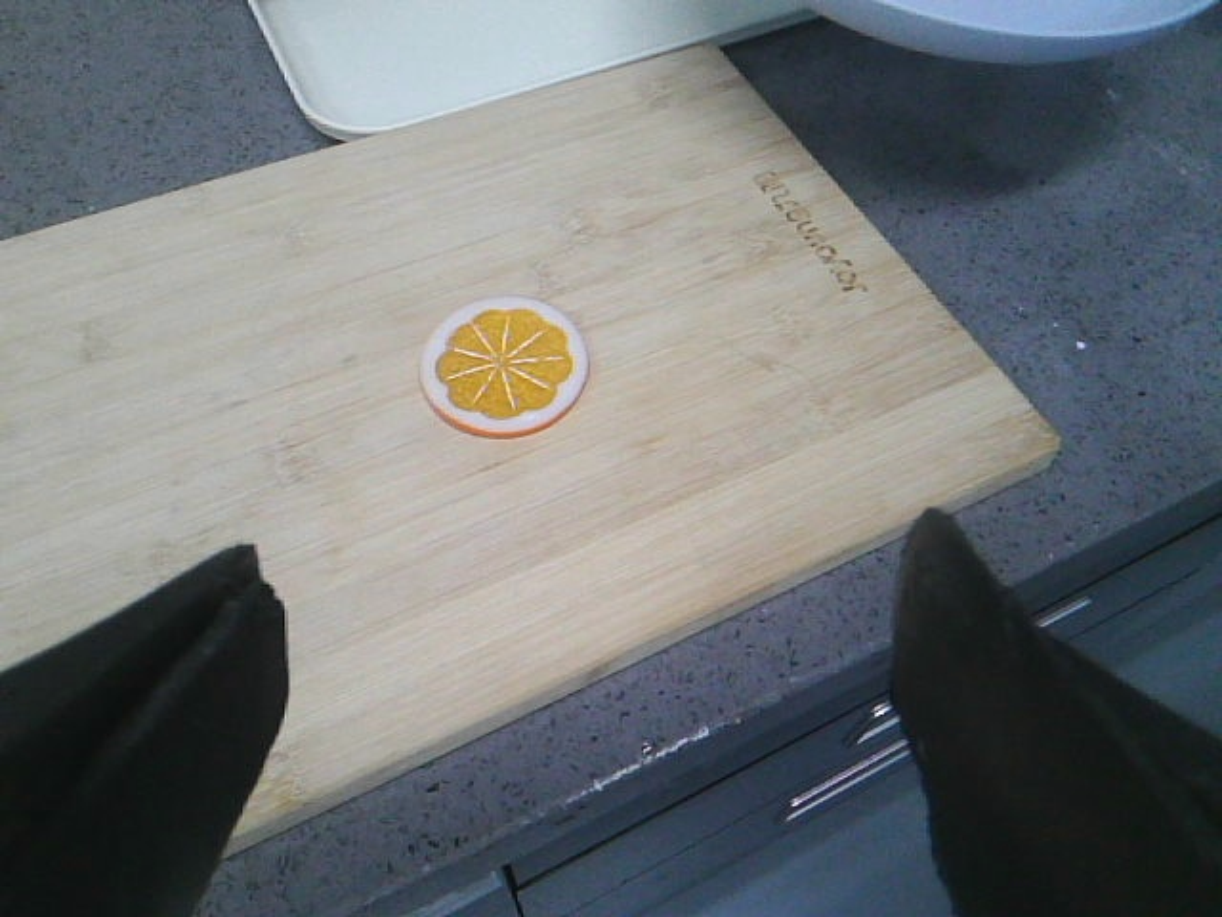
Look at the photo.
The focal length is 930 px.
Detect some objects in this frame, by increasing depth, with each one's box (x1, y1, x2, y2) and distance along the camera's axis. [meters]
- orange slice coaster: [420, 296, 588, 437], 0.318 m
- wooden cutting board: [0, 48, 1058, 846], 0.319 m
- white tray: [248, 0, 811, 139], 0.428 m

